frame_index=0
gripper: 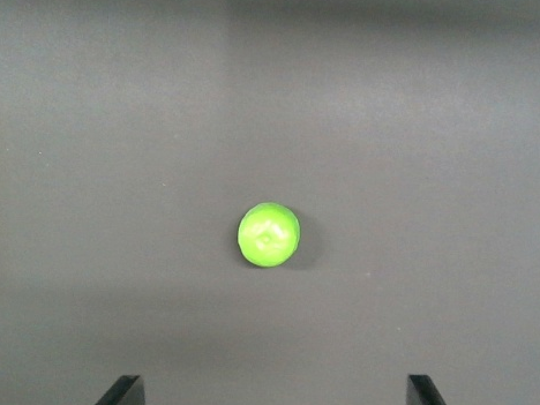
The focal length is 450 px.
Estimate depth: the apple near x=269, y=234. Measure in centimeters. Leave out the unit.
51.7
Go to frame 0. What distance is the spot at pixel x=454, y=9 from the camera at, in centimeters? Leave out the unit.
55.1
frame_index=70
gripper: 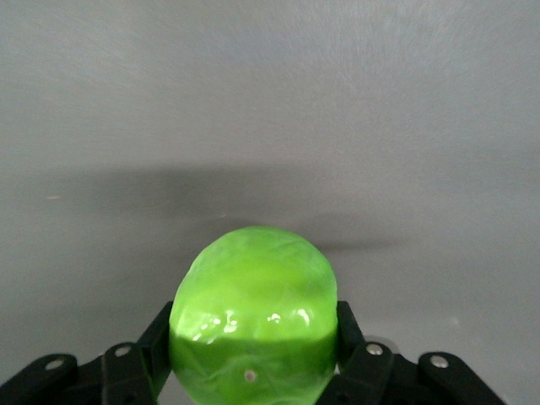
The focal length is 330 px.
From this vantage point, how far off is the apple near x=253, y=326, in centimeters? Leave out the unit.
11.8
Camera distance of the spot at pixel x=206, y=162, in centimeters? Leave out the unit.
20.2
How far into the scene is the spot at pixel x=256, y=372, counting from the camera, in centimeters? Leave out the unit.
11.8
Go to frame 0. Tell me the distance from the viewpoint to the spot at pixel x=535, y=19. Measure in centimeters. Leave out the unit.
54.4
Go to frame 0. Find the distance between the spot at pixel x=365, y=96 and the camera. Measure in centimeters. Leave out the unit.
56.6
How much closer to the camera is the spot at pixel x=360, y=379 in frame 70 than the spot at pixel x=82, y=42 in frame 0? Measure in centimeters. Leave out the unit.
49.3
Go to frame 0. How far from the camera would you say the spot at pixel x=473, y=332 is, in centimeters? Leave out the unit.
57.9
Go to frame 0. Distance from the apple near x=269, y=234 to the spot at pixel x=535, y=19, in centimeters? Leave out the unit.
42.2
